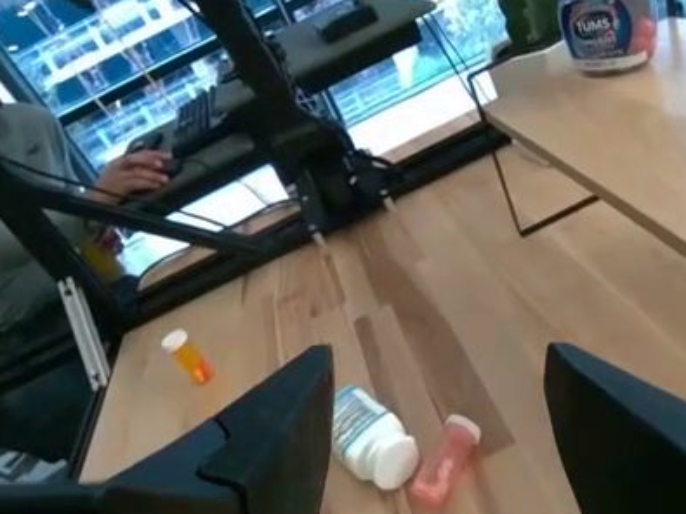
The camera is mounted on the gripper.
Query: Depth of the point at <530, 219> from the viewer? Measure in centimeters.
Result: It's about 60.4 centimeters away.
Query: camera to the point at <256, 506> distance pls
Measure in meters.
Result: Around 0.062 meters.
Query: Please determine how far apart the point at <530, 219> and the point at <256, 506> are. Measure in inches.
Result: About 23.1 inches apart.
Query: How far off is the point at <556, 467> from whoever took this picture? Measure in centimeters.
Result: I'd say 36.0 centimeters.
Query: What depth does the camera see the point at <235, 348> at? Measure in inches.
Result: Its depth is about 25.9 inches.
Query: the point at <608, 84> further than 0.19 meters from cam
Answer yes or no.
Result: yes
